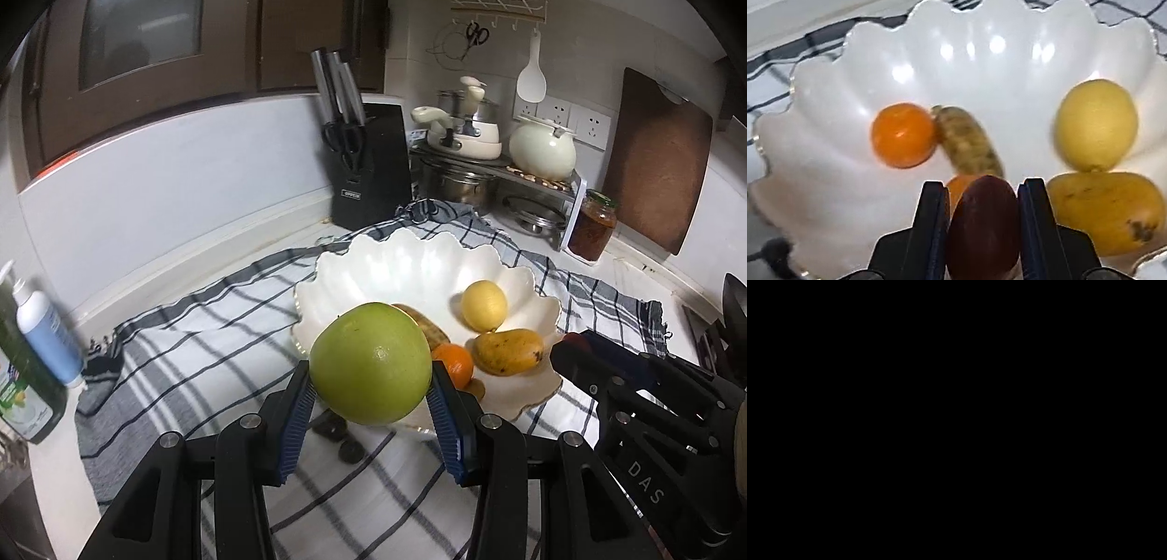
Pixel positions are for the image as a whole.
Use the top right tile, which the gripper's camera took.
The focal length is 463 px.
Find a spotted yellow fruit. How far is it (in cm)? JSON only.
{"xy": [969, 140], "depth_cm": 29.4}
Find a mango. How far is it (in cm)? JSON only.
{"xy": [1106, 211], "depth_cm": 22.2}
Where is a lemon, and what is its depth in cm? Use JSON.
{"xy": [1096, 125], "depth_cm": 27.0}
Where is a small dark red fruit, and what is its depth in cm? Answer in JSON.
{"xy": [984, 236], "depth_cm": 10.8}
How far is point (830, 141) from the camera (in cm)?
31.3
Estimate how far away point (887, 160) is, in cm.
30.4
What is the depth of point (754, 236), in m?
0.28
